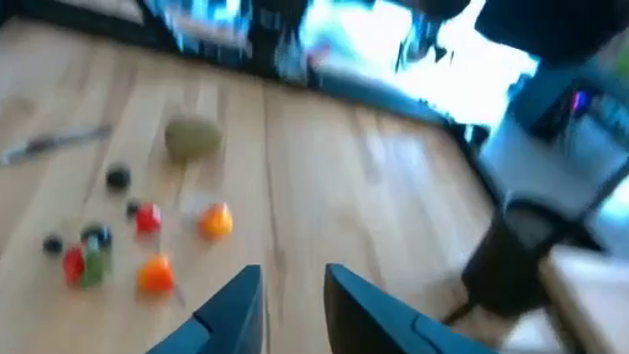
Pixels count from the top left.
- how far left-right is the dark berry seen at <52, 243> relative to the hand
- 18.7 cm to the left.
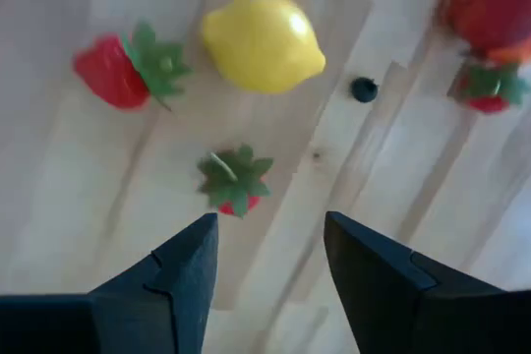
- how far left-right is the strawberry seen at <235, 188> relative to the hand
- 1.7 cm to the left.
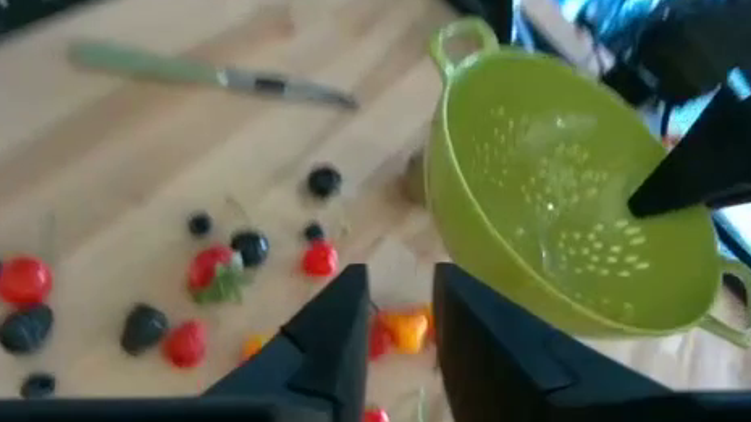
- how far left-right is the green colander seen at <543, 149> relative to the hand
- 8.8 cm to the right.
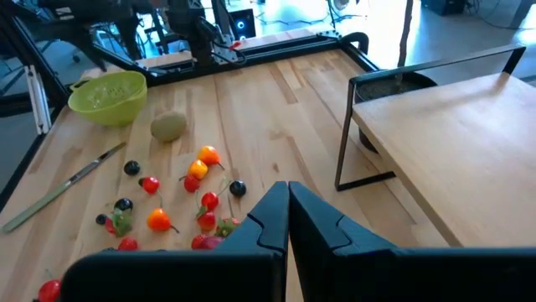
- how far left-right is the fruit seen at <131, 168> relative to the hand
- 23.7 cm to the left.
